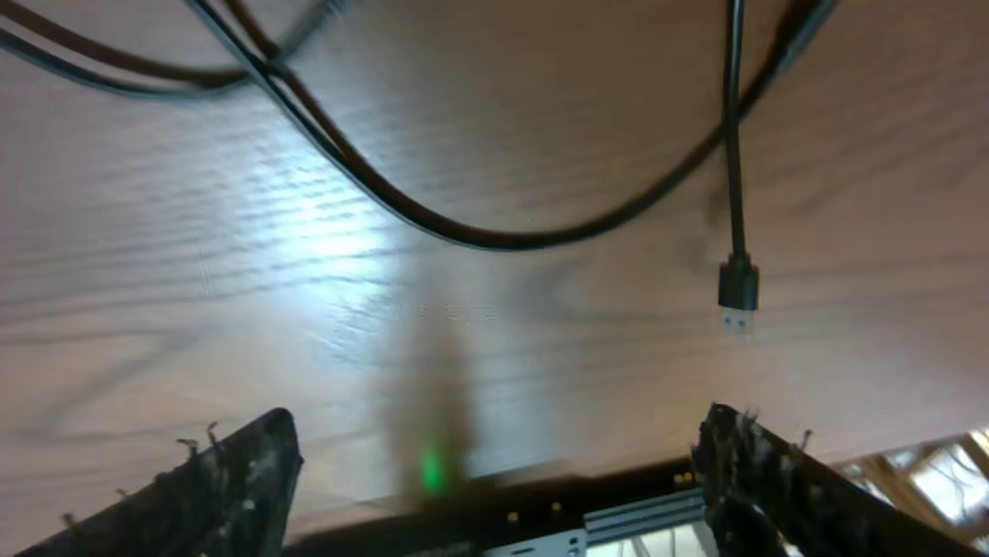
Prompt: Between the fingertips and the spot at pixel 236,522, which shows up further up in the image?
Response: the fingertips

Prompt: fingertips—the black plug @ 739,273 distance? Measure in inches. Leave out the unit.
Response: 7.2

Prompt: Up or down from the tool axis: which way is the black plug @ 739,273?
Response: down

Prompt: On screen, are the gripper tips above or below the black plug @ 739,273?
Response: below

